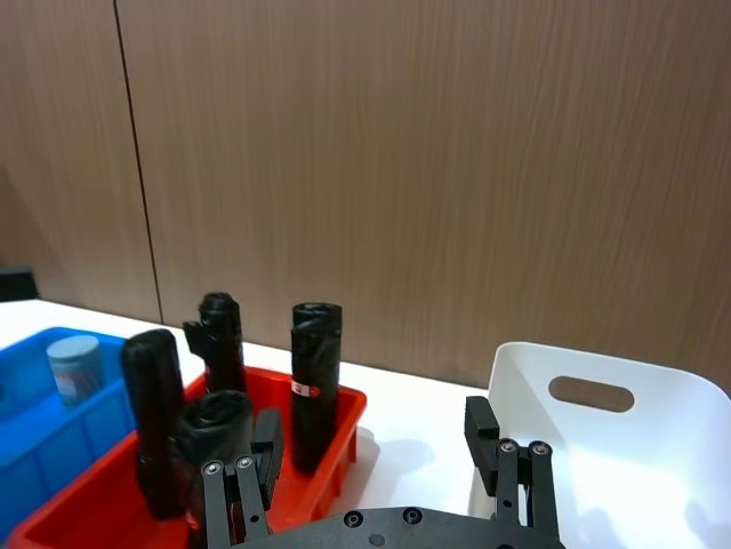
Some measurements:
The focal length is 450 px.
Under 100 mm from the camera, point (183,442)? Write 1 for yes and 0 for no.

0

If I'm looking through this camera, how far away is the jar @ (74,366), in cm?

approximately 47.1 cm

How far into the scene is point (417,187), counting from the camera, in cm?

approximately 52.3 cm

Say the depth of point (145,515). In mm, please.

approximately 380 mm

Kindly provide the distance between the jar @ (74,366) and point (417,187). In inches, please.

approximately 16.6 in

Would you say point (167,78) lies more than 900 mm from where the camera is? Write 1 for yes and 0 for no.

0

